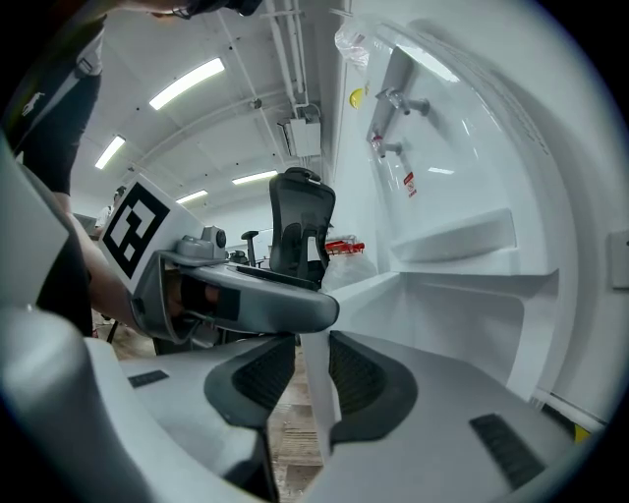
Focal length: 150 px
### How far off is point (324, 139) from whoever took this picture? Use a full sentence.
From where the picture was taken, point (324, 139) is about 258.1 cm away.

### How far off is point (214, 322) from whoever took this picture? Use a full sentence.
From where the picture was taken, point (214, 322) is about 7.7 cm away.

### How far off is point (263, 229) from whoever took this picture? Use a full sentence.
From where the picture was taken, point (263, 229) is about 433.6 cm away.

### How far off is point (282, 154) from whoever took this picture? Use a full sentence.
From where the picture was taken, point (282, 154) is about 300.0 cm away.

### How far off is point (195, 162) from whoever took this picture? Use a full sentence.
From where the picture was taken, point (195, 162) is about 277.5 cm away.

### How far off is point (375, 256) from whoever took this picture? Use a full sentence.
From where the picture was taken, point (375, 256) is about 119.4 cm away.

